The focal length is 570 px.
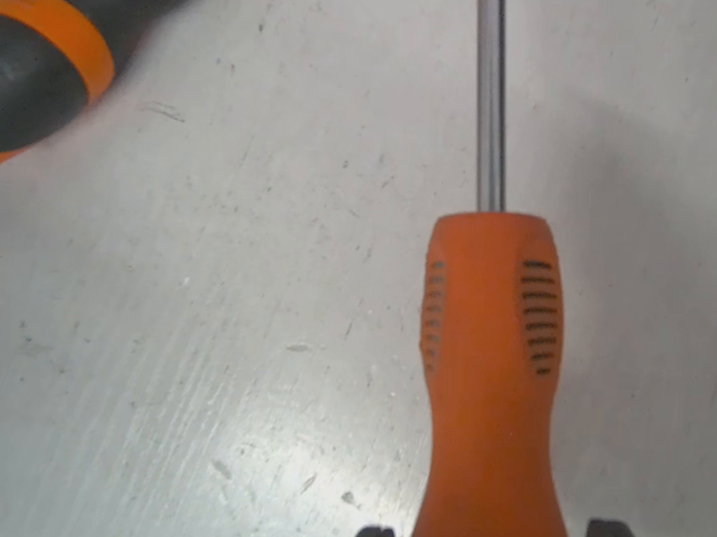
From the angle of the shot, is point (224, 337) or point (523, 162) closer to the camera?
point (523, 162)

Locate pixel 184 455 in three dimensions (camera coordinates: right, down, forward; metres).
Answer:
(-0.040, 0.041, 0.148)

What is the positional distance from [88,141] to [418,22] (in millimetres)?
87

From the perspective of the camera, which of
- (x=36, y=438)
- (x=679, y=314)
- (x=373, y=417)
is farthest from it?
(x=36, y=438)

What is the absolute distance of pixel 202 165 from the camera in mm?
144

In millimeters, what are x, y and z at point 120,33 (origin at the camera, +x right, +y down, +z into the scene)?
(-54, -51, 137)

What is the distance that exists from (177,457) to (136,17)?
9.8 cm

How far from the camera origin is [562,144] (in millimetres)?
120

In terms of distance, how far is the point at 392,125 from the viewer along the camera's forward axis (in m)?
0.131

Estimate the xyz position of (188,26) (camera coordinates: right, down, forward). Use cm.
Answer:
(-4.1, -5.6, 14.2)

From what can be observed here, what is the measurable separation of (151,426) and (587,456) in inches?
4.07

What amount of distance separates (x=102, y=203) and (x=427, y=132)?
83mm

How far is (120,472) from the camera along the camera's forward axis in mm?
152

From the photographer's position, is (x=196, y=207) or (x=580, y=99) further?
(x=196, y=207)

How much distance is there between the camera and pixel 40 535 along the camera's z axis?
159 millimetres

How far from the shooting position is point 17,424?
159mm

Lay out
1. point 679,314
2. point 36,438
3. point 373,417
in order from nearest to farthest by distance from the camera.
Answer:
1. point 679,314
2. point 373,417
3. point 36,438

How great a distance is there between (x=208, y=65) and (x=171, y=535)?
10.7 centimetres

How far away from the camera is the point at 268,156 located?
5.49 inches

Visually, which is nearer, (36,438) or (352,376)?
(352,376)

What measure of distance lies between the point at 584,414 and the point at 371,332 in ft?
0.166

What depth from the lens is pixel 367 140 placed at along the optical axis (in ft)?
0.435

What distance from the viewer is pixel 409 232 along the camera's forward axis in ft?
0.429
